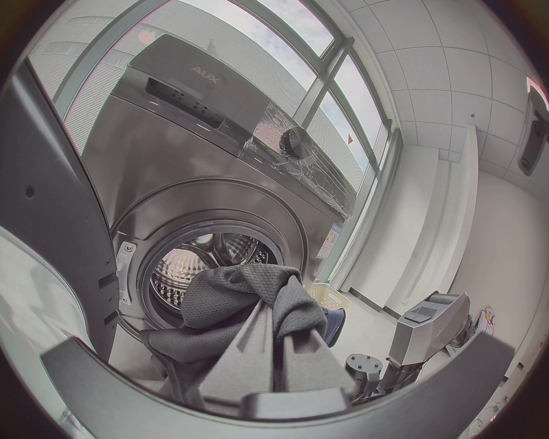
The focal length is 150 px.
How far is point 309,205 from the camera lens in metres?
0.32

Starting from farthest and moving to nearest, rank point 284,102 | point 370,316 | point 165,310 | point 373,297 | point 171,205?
point 373,297, point 370,316, point 284,102, point 165,310, point 171,205

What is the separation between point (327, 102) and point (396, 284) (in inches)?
98.99

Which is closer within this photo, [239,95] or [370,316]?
[239,95]

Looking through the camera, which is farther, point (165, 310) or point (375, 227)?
point (375, 227)

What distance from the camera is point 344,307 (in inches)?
27.94

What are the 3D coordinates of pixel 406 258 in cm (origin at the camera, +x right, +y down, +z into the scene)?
(193.3, 57.9, 167.6)

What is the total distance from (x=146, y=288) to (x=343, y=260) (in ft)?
7.62

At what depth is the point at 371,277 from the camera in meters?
1.96

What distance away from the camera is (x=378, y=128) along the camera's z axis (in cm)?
183.4

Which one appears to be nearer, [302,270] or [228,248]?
[302,270]

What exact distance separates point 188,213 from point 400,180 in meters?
2.90

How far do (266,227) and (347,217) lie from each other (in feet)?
0.86

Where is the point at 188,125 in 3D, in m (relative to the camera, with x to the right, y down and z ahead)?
(-0.113, -0.123, 0.156)

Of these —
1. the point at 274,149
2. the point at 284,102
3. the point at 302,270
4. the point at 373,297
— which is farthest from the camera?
the point at 373,297

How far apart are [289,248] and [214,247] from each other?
33.1cm

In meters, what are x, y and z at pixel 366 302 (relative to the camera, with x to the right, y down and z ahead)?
(1.443, 1.309, 1.898)

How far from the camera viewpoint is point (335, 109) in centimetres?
126.2

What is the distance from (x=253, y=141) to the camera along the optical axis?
20.5 centimetres

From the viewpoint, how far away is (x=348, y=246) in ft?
6.81

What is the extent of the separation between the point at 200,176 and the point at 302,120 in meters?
1.08

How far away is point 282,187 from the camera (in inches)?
10.47

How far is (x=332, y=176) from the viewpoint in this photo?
33.1cm
